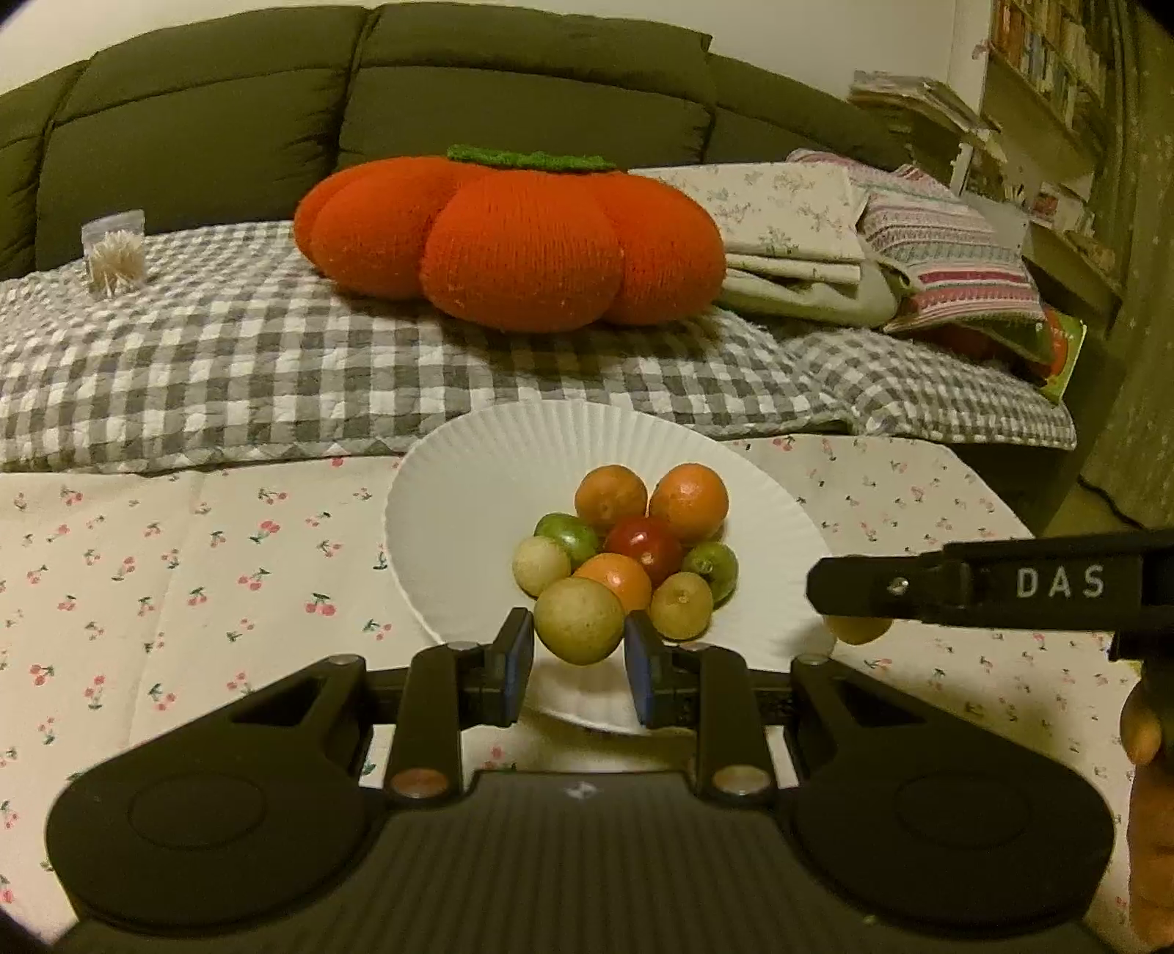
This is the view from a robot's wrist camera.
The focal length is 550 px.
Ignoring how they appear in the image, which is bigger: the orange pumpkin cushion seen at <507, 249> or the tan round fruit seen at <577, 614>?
orange pumpkin cushion
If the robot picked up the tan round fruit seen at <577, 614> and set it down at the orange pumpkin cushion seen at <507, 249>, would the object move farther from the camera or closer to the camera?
farther
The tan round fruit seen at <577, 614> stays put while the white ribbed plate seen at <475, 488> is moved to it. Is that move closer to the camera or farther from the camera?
closer
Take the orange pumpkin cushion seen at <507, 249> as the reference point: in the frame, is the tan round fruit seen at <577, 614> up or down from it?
down
